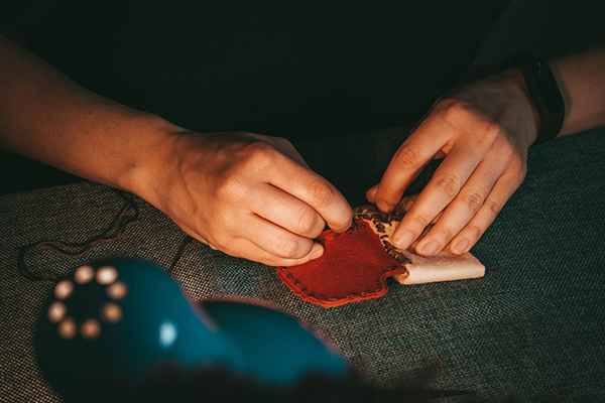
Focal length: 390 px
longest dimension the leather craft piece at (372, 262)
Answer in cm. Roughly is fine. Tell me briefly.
Maybe 13 centimeters.
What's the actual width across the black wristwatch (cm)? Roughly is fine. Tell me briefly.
roughly 2 centimeters
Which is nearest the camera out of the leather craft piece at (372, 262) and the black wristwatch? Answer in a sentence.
The leather craft piece is closer.
